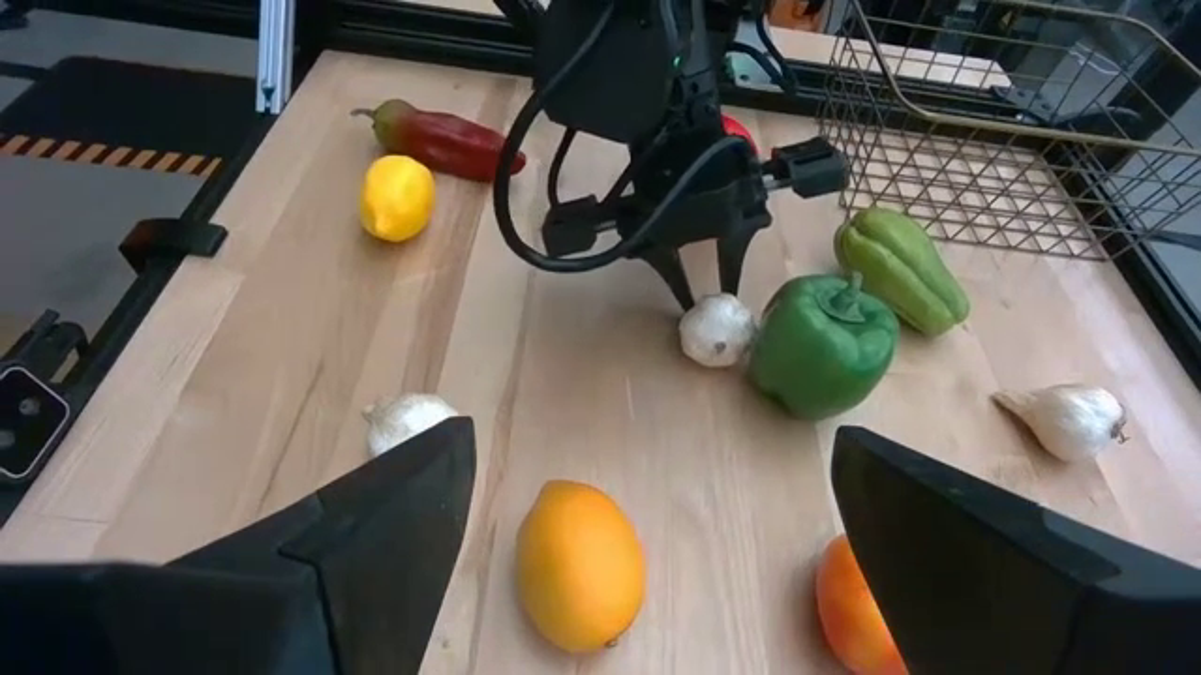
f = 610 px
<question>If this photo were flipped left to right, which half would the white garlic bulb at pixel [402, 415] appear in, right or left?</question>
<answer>Right.</answer>
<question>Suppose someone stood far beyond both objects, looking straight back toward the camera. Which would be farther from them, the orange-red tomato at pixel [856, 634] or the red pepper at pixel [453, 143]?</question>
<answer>The orange-red tomato.</answer>
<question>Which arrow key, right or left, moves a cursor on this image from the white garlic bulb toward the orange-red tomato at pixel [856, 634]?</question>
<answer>Right.</answer>
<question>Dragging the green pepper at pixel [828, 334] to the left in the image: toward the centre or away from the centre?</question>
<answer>Toward the centre.</answer>
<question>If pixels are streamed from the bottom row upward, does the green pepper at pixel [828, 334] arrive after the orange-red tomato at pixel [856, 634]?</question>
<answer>Yes.</answer>
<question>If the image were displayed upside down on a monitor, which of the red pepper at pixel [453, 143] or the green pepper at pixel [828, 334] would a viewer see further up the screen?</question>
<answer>The green pepper.</answer>
